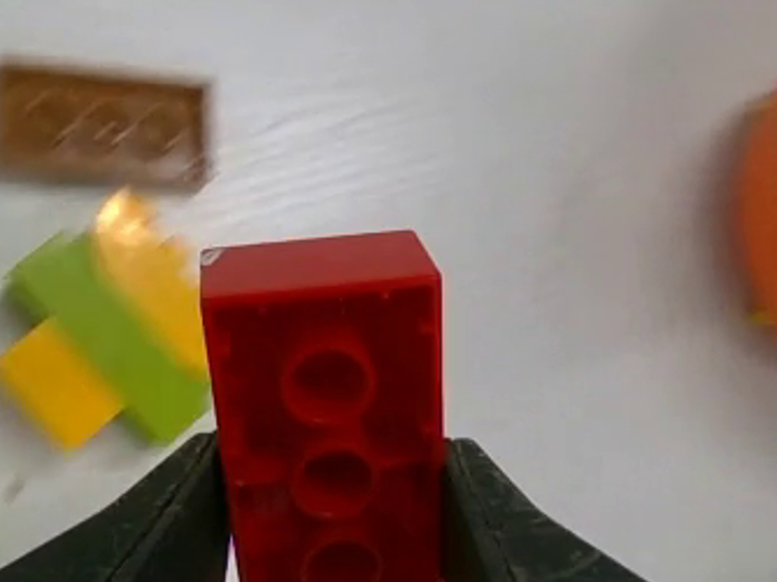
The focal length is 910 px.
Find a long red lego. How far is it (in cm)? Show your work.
Pixel: (322, 327)
Endpoints: (222, 457), (442, 434)
Apparent size = sqrt((442 - 222)**2 + (457 - 434)**2) = 221 px
Actual size ~ 3.0 cm
Distance = focal length * actual size / apparent size = 910 * 3.0 / 221 = 12.4 cm
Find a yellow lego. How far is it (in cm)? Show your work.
Pixel: (43, 373)
Endpoints: (16, 342), (95, 431)
Apparent size = sqrt((95 - 16)**2 + (431 - 342)**2) = 119 px
Actual size ~ 3.1 cm
Distance = focal length * actual size / apparent size = 910 * 3.1 / 119 = 23.7 cm
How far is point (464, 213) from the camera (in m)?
0.329
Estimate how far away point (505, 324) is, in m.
0.332
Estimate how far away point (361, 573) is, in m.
0.135
